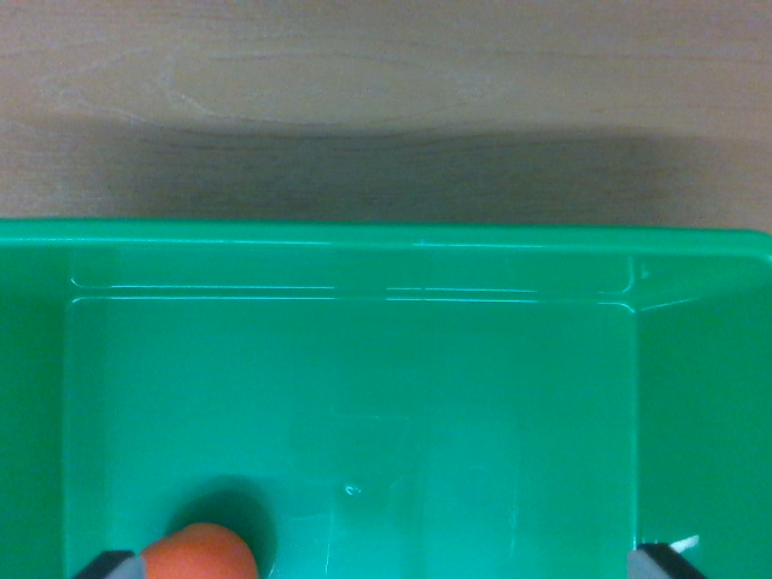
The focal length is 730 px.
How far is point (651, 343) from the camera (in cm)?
43.8
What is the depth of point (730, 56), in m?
0.463
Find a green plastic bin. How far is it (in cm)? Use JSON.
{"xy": [422, 403], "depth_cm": 45.1}
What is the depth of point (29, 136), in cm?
45.0
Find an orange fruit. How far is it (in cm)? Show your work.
Location: (232, 560)
Endpoints: (144, 551), (250, 551)
Size in the image = 250 - 144 = 106 px
True size ≈ 6.2 cm
Distance from the camera = focal length × true size / size in the image = 730 × 6.2 / 106 = 42.7 cm
